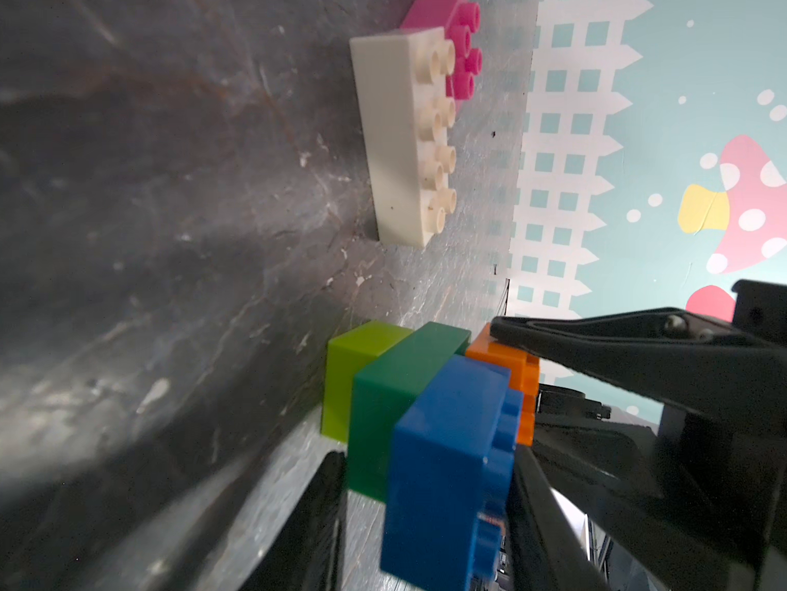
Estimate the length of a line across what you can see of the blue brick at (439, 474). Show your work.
Real span ≈ 2.7 cm
Edge pixels: (389, 467), (508, 484)
Span in pixels = √((508 - 389)² + (484 - 467)²) = 120 px
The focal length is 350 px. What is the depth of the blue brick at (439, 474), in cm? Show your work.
Depth = focal length × real span / span in pixels = 350 × 2.7 / 120 = 7.9 cm
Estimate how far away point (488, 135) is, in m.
0.306
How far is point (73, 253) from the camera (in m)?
0.048
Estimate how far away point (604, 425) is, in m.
0.150
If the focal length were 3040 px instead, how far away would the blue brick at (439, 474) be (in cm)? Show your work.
Depth = focal length × real span / span in pixels = 3040 × 2.7 / 120 = 68.4 cm
